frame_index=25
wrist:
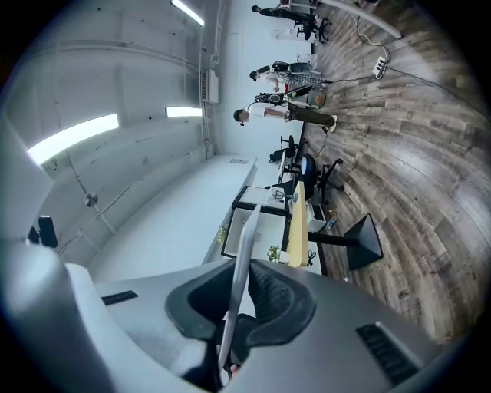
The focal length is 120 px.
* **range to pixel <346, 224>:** 98 centimetres.
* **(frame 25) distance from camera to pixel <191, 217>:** 157 centimetres.
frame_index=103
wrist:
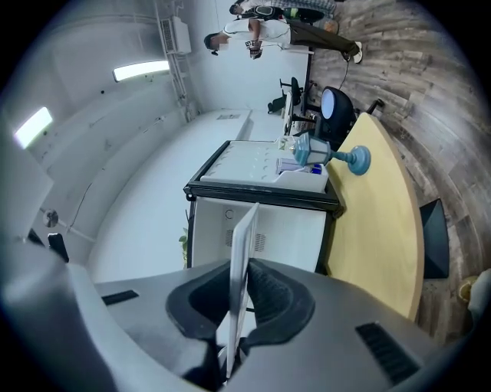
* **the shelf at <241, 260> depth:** 8 centimetres.
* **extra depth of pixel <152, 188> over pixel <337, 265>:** 98 centimetres.
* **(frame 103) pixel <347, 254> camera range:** 21 centimetres.
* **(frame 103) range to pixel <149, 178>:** 133 centimetres.
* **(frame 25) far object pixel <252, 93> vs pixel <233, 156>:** Pixel <233, 156>.
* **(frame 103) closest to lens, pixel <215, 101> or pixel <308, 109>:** Pixel <308, 109>.
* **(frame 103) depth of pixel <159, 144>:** 175 centimetres.
